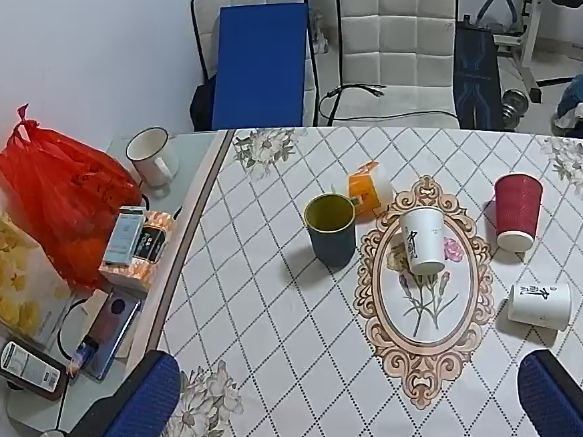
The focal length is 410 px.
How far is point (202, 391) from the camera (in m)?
0.544
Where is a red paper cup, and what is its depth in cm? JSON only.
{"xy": [517, 192], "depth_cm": 63.0}
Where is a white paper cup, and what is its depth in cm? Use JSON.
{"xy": [421, 226], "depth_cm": 61.3}
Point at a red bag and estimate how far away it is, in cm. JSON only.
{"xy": [69, 190], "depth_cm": 58.8}
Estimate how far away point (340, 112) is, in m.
1.338
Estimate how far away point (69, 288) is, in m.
0.630
